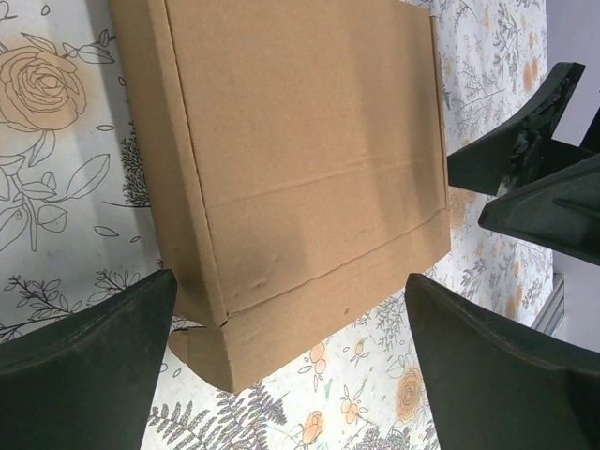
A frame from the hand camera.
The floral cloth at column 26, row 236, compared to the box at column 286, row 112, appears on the left side in the image.
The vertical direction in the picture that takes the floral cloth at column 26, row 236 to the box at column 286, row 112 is up.
